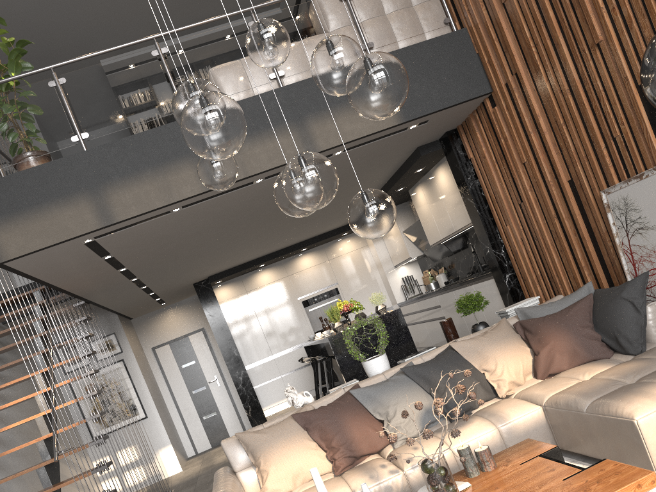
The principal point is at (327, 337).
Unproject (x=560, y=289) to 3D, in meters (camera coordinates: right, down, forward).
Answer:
(2.11, -0.43, 5.09)

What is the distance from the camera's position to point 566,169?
175 inches

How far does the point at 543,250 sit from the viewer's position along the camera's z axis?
510 cm

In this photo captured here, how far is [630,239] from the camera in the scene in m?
4.01

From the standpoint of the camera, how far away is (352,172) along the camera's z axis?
575 centimetres

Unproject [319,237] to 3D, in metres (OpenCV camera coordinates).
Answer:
(-0.14, -1.60, 8.97)

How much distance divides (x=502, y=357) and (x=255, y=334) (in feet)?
18.9

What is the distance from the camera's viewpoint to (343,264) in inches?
374

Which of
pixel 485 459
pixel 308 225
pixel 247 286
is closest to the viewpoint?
pixel 485 459

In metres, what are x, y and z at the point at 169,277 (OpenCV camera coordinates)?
(-2.11, -0.79, 7.45)

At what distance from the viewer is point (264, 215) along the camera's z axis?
6.10 metres

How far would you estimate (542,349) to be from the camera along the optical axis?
13.0 ft

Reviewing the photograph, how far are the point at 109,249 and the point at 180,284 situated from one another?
332 cm

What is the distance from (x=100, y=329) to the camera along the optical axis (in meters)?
8.66

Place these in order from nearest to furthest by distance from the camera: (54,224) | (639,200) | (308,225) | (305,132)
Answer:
(639,200) < (54,224) < (305,132) < (308,225)

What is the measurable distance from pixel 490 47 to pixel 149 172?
3022 mm

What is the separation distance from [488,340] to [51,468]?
4.08 meters

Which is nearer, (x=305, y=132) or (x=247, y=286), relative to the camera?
(x=305, y=132)

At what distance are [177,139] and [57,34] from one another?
4.12 metres

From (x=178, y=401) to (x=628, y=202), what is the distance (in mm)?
7966

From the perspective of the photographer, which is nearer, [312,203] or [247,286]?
[312,203]

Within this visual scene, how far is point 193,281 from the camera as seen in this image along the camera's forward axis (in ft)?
28.0

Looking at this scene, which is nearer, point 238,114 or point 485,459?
point 238,114
